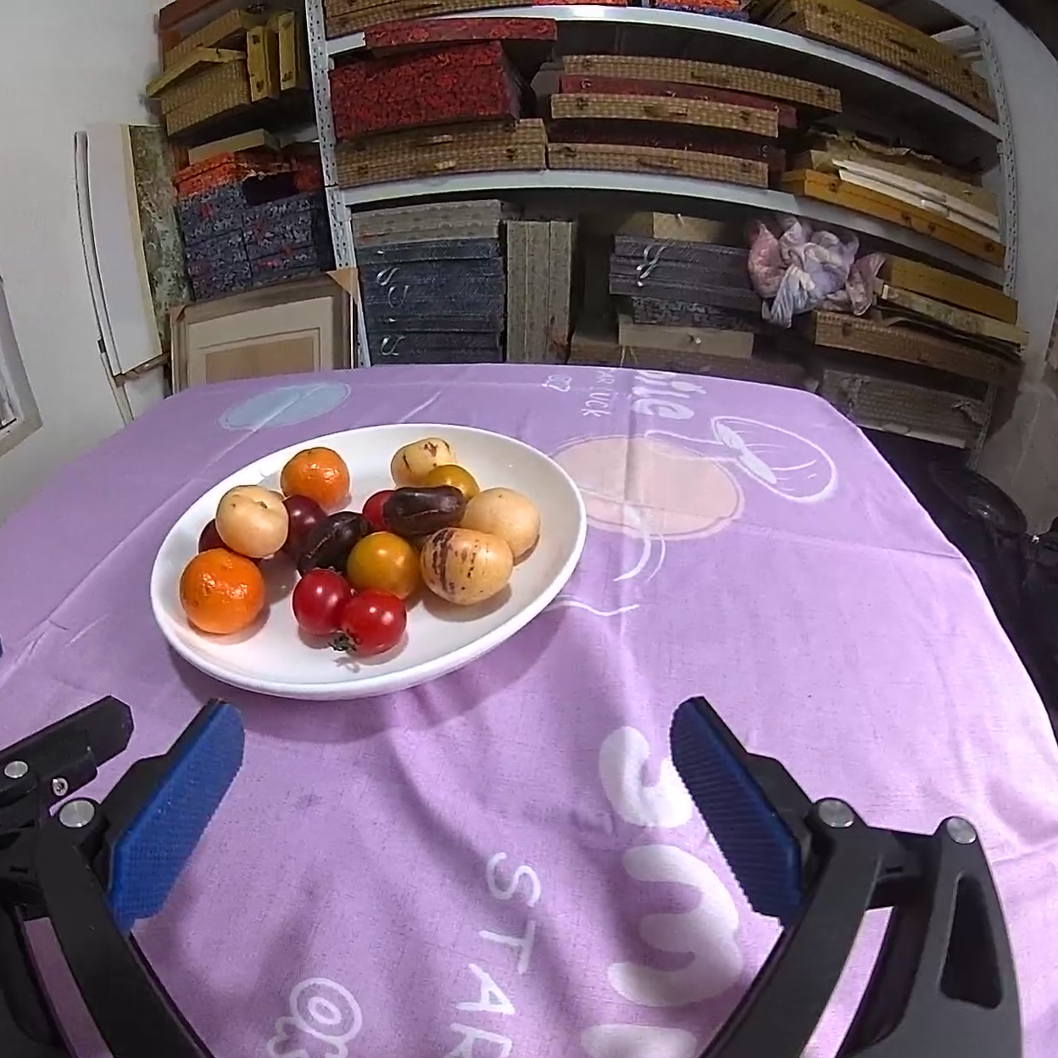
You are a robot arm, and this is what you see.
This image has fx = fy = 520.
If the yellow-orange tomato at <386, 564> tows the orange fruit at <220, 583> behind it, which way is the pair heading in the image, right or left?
right

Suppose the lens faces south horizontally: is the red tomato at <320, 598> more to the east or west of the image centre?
east

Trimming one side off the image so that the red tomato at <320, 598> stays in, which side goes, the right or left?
right

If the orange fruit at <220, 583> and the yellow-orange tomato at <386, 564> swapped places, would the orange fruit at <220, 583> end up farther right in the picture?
yes

